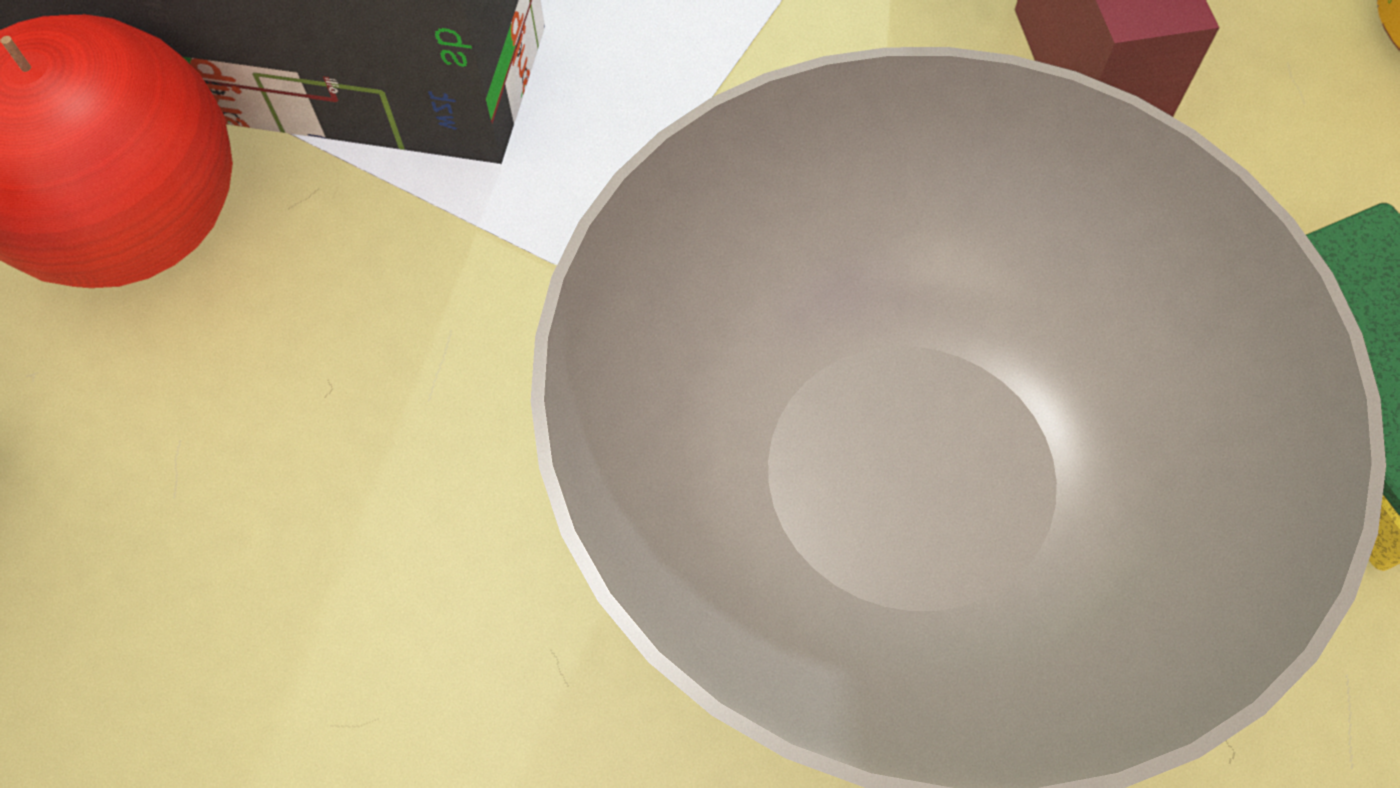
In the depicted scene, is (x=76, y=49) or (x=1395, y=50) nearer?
(x=76, y=49)

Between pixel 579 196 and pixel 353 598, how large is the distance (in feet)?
0.455

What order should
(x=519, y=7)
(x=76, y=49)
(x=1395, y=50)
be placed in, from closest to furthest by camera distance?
(x=76, y=49)
(x=519, y=7)
(x=1395, y=50)

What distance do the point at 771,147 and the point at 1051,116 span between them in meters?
0.075

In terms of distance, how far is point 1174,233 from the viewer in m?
0.320

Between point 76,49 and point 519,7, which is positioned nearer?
point 76,49

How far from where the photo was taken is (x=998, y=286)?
347 mm

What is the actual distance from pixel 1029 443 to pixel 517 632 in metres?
0.147

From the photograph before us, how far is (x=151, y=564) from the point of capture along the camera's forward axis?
32.5cm

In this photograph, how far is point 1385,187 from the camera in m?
0.377

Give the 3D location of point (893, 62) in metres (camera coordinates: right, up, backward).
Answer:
(0.051, 0.087, -0.320)

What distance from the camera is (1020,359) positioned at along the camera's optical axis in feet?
1.129

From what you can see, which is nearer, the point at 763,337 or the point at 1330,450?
the point at 1330,450

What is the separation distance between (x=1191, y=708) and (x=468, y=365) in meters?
0.208

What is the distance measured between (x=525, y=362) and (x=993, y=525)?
13.8 centimetres

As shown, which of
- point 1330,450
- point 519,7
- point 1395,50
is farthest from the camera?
point 1395,50

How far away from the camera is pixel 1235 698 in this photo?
250 mm

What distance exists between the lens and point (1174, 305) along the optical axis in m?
0.323

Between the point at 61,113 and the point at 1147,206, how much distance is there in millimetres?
281

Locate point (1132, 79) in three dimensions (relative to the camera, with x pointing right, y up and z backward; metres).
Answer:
(0.127, 0.092, -0.359)

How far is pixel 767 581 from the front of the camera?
314mm

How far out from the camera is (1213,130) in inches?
15.26

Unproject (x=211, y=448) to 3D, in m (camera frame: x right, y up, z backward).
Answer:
(-0.136, -0.015, -0.340)
